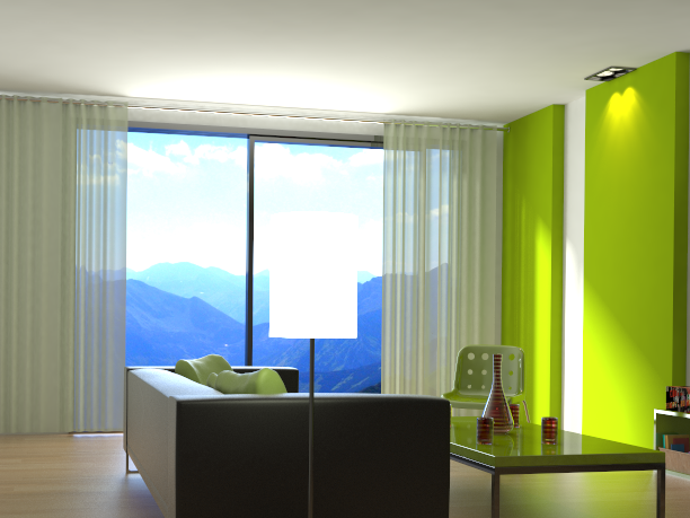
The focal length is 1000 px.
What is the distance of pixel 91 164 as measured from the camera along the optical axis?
7.75 m

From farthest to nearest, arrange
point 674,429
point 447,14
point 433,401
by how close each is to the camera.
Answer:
point 674,429, point 447,14, point 433,401

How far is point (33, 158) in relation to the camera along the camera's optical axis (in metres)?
7.64

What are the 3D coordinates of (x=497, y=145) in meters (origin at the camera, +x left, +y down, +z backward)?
(-1.33, -0.99, -8.89)

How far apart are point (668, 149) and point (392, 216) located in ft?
8.29

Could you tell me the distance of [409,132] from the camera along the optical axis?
28.0 feet

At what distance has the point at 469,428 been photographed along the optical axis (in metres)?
5.25

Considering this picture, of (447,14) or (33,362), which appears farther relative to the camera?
(33,362)

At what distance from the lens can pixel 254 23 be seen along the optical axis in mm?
5918

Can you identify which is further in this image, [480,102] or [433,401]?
[480,102]

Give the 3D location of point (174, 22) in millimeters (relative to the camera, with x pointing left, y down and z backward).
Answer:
(997, -1376, -5893)

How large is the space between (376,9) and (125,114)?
2878 millimetres

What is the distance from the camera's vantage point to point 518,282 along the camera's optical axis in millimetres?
8521

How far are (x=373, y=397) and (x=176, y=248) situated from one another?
10.9 metres

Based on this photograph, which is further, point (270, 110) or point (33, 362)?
point (270, 110)

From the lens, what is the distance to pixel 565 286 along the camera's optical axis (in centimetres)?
795

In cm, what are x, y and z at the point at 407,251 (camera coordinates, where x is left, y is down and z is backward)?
(-53, -6, -848)

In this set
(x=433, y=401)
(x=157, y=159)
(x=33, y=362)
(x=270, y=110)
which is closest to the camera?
(x=433, y=401)

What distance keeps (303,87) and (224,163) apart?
7105 mm

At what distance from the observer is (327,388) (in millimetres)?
14437

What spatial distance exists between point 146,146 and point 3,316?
6.96 meters

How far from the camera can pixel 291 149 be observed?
576 inches

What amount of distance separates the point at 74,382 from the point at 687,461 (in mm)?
4468
